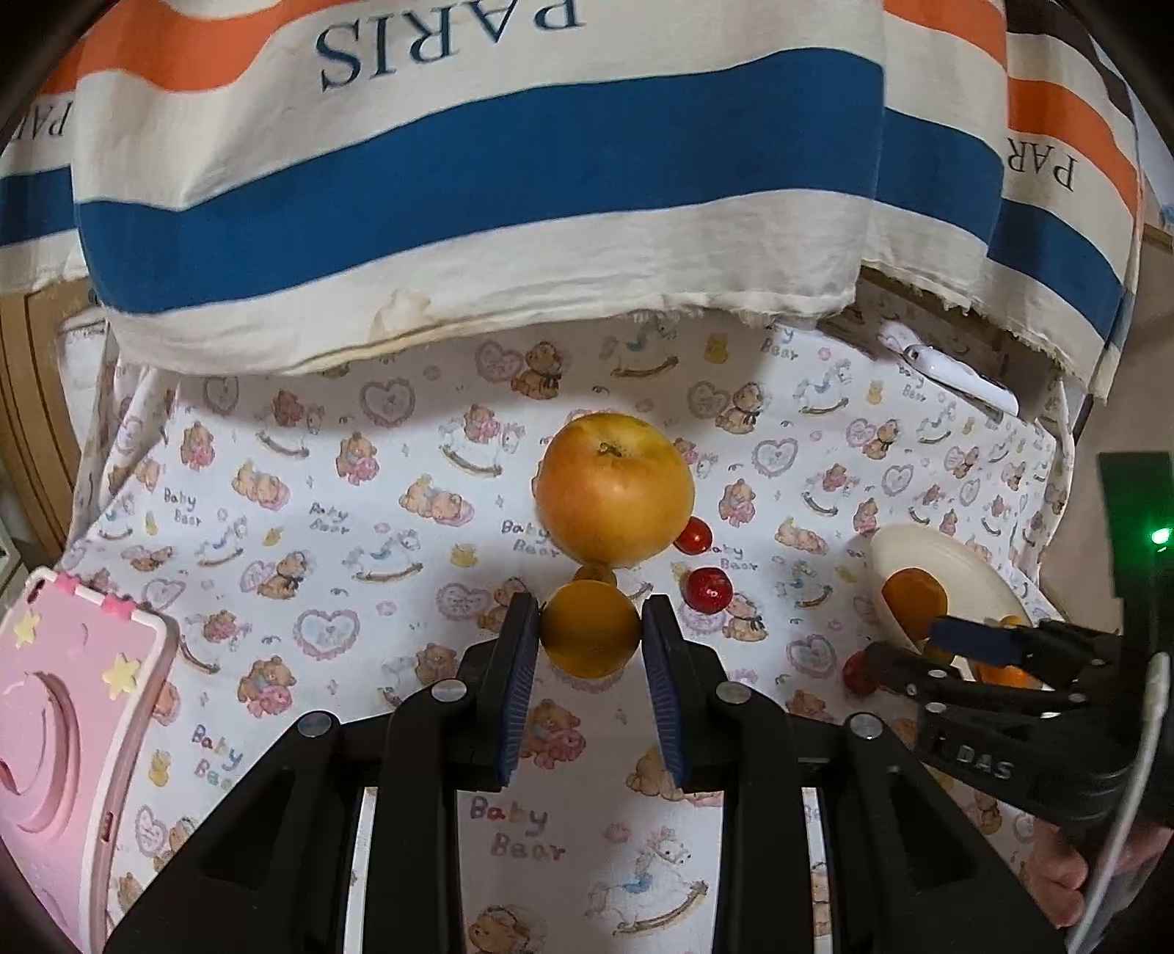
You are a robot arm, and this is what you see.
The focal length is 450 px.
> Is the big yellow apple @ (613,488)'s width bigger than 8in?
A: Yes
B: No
B: No
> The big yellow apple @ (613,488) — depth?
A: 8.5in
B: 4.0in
A: 8.5in
